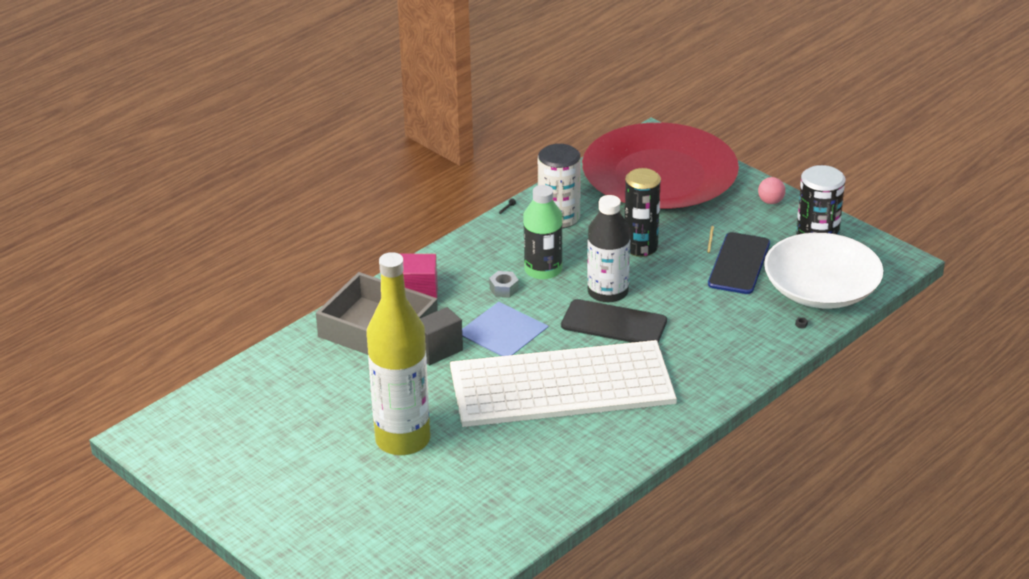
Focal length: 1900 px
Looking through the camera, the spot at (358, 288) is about 2.84 metres away.
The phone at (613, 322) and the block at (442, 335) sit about 0.26 metres from each other.
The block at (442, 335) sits 2.71 metres from the camera.
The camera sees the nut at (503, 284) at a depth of 2.85 metres.
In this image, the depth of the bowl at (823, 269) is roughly 2.89 metres.
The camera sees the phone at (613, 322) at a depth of 2.79 metres.
